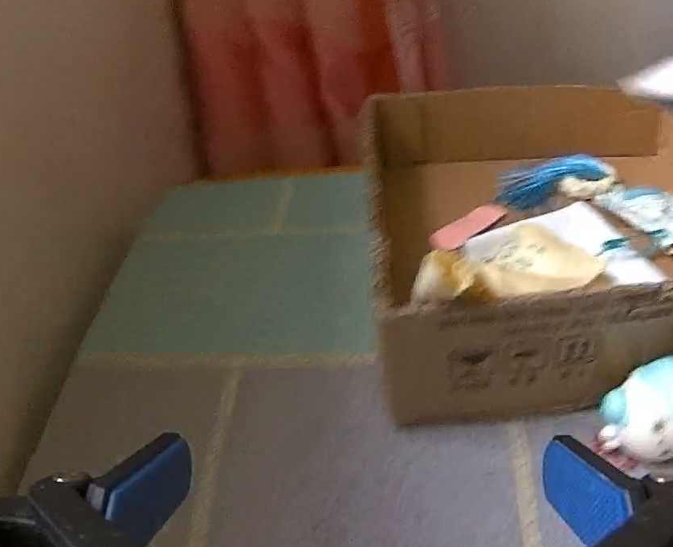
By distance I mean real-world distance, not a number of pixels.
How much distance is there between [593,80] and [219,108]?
0.789 metres

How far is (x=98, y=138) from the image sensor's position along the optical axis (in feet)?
1.463

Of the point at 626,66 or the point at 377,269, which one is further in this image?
the point at 626,66

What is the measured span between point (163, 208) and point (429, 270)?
0.316 m

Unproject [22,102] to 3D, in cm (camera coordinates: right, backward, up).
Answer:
(-20.0, -33.3, 11.0)

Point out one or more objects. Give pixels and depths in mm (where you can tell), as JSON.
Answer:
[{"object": "round pale blue plush toy", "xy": [660, 408], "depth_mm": 224}, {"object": "small pink strip", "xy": [467, 227]}, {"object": "grey checked cover", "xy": [359, 484], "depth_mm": 260}, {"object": "blue tasselled toy", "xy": [608, 187], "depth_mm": 387}, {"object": "open cardboard box", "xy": [608, 356], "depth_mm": 251}, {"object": "cream-yellow cloth", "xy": [511, 263], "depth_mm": 311}]

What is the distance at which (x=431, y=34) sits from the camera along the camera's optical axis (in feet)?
2.716

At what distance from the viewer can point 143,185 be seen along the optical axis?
0.538m

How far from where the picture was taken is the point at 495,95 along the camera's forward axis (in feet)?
1.403

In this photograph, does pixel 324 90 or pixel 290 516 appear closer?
pixel 290 516

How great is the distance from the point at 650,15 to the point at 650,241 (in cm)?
93.0

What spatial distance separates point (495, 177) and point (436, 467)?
24.7 centimetres

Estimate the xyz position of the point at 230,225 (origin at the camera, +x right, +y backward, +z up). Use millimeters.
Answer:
(-80, -443, 36)

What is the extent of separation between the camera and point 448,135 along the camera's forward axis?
0.446 meters

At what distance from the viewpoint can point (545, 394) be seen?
26.7 cm

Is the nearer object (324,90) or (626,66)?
(324,90)

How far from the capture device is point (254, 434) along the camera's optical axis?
0.289m

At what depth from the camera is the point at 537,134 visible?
1.453 feet
